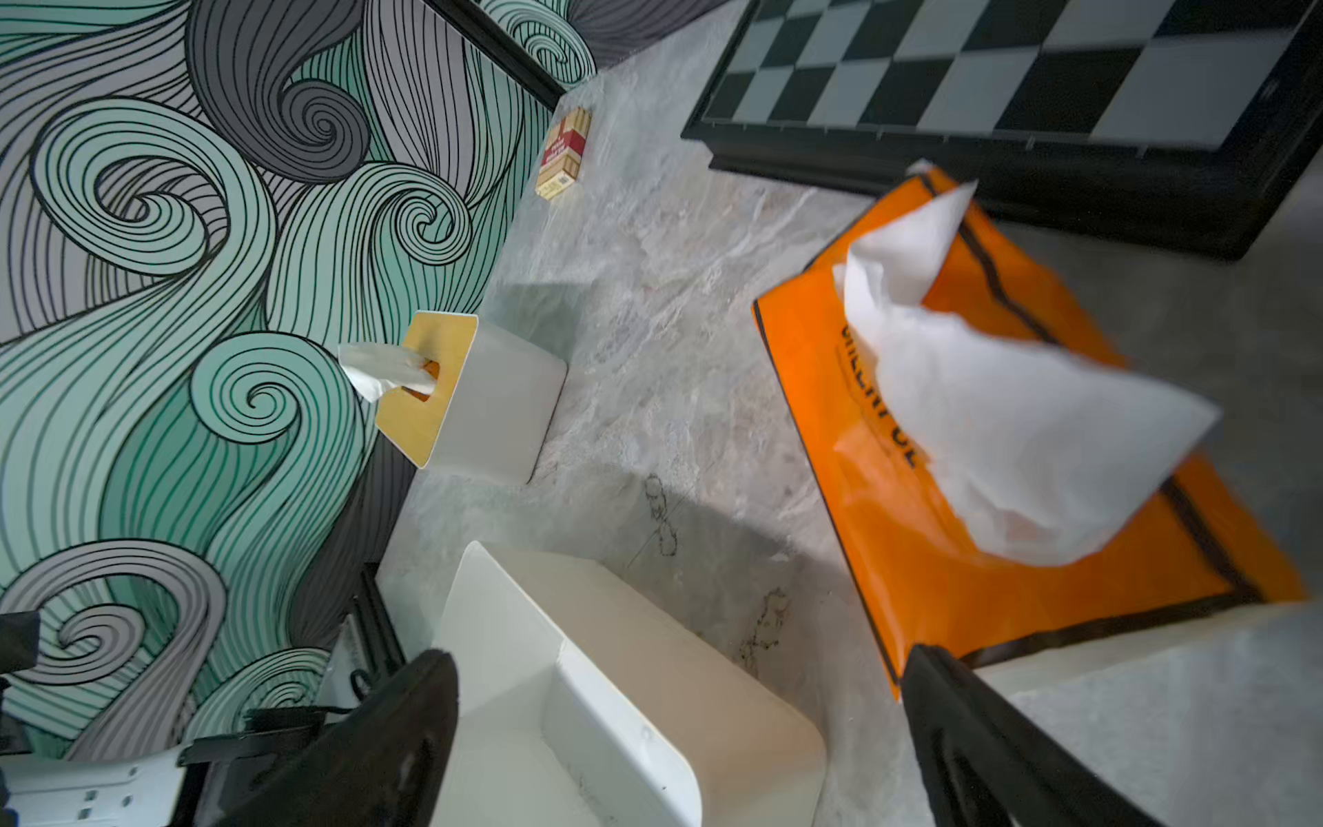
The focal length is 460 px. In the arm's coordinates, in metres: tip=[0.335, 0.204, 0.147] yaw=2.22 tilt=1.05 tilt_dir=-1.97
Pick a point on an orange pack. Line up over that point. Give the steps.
Orange pack: pixel (1192, 561)
Spot straight below the gripper: (904, 644)
Gap right in the image ≈ 0.086 m
Gap up in the image ≈ 0.020 m
Image right, in the arm's axes = (cos(yaw), sin(yaw)) = (cos(2.22), sin(2.22)) = (-0.605, 0.797)
Image up, in the arm's axes = (-sin(yaw), cos(yaw)) = (-0.797, -0.605)
Move = gap right · image right + gap up · image up = 0.086 · (-0.605, 0.797) + 0.020 · (-0.797, -0.605) = (-0.068, 0.056) m
Target = tip + move = (0.335, 0.204) + (-0.068, 0.056) = (0.267, 0.260) m
Length of the move = √((-0.068)² + 0.056²) = 0.088 m
Lined up before moving (within 0.02 m)? 0.088 ≥ 0.02, so no
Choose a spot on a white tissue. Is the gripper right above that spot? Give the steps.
White tissue: pixel (1054, 437)
Spot straight below the gripper: (904, 644)
Gap right in the image ≈ 0.069 m
Gap up in the image ≈ 0.045 m
Image right, in the arm's axes = (cos(yaw), sin(yaw)) = (cos(2.22), sin(2.22)) = (-0.605, 0.797)
Image up, in the arm's axes = (-sin(yaw), cos(yaw)) = (-0.797, -0.605)
Move = gap right · image right + gap up · image up = 0.069 · (-0.605, 0.797) + 0.045 · (-0.797, -0.605) = (-0.078, 0.028) m
Target = tip + move = (0.335, 0.204) + (-0.078, 0.028) = (0.257, 0.232) m
Length of the move = √((-0.078)² + 0.028²) = 0.083 m
Lined up (within 0.02 m)? 0.083 ≥ 0.02, so no
